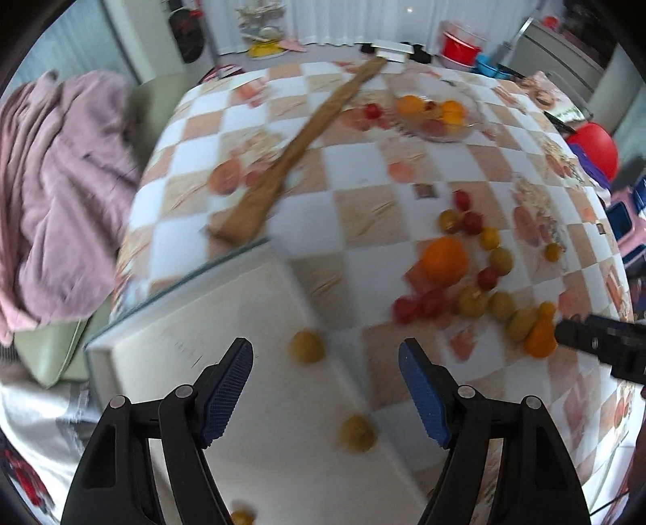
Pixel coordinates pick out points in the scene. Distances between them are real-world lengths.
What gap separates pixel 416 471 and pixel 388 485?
2.7 centimetres

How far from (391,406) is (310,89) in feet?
1.351

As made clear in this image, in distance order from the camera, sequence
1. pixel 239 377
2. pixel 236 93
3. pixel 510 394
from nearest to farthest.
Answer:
pixel 239 377 → pixel 510 394 → pixel 236 93

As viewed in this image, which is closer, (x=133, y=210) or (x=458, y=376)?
(x=458, y=376)

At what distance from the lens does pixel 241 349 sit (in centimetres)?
10.1

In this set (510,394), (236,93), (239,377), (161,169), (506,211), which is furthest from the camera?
(236,93)

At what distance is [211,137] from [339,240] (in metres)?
0.227

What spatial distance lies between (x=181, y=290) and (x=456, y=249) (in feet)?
0.711

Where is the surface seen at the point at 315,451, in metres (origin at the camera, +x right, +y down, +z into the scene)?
(-0.007, 0.131, 0.152)

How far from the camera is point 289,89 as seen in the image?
11.84 inches

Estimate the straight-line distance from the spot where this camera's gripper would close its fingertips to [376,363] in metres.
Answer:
0.071

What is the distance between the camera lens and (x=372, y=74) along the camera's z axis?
0.309 m

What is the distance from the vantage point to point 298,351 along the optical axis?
162 mm

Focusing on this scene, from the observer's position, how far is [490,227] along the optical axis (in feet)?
0.709

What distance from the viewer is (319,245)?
0.699 feet

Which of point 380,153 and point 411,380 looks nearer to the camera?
point 411,380

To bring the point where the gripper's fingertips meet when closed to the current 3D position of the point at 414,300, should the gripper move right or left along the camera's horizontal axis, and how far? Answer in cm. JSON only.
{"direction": "right", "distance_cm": 6.7}

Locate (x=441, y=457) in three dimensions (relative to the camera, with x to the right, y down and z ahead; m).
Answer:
(0.096, 0.152, 0.150)

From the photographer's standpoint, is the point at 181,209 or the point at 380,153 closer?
the point at 181,209

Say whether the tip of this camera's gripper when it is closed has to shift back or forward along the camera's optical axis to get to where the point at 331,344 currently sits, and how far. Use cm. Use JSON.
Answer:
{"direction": "forward", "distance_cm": 5.5}

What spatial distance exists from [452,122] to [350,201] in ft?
0.565

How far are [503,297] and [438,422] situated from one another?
0.532 feet

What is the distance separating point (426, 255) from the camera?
18.7 cm

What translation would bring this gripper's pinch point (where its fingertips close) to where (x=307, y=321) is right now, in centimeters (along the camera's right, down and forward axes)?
(-1.4, 0.0, 5.6)

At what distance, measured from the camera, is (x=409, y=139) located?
25.7 cm

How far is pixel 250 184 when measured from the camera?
0.239 m

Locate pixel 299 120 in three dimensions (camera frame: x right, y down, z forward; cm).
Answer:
(-3.3, -19.8, 27.3)
